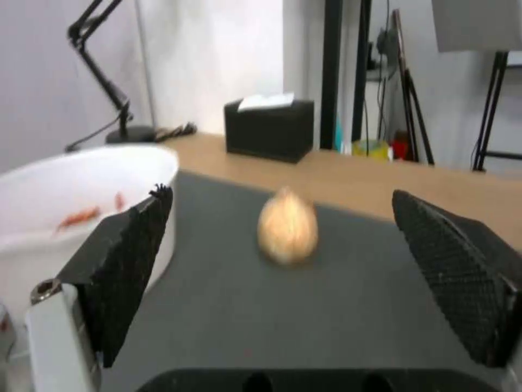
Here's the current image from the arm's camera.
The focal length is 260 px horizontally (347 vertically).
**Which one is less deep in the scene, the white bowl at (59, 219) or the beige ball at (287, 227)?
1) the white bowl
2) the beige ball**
2) the beige ball

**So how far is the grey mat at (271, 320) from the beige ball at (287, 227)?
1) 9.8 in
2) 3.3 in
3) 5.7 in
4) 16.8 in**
2) 3.3 in

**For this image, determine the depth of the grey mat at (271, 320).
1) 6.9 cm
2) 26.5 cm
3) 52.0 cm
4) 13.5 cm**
2) 26.5 cm

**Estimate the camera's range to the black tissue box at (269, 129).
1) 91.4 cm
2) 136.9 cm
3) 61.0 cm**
3) 61.0 cm

